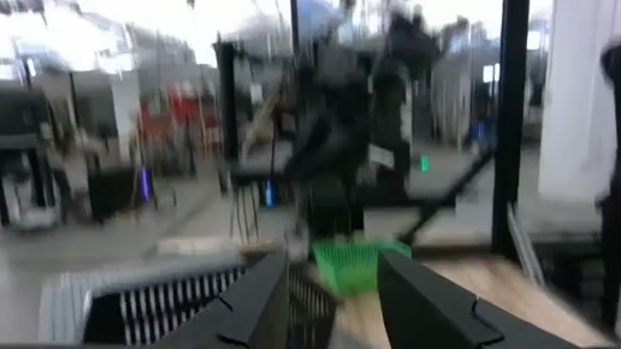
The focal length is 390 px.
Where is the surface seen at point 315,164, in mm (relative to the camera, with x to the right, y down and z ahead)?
(6, -11, 432)

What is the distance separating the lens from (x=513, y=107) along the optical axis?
0.720 meters

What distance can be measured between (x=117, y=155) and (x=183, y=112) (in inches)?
37.55

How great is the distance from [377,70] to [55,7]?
5.099 meters

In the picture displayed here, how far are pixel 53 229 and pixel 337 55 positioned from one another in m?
4.923

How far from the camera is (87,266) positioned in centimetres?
317.1

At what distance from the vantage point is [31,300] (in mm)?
2638

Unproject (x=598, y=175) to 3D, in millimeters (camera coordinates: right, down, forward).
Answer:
(2816, 9, 3860)

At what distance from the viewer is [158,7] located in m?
4.444

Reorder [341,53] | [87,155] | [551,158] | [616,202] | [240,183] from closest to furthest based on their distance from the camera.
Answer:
[341,53]
[616,202]
[240,183]
[551,158]
[87,155]

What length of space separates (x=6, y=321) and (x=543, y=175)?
4805 mm

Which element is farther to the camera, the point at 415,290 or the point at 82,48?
the point at 82,48

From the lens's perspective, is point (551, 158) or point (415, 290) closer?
point (415, 290)

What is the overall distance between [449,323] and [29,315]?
3.116 m

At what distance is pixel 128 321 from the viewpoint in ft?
0.944

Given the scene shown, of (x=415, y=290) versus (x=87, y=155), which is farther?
(x=87, y=155)

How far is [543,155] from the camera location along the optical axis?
409.6 cm

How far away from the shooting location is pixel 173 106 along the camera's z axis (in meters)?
4.673

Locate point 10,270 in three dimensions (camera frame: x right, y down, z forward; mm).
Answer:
(-2559, 813, 3177)

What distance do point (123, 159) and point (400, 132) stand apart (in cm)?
487.6

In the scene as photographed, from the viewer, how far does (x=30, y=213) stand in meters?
4.399

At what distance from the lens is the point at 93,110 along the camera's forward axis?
4.510m

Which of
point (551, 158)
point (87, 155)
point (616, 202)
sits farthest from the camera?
point (87, 155)
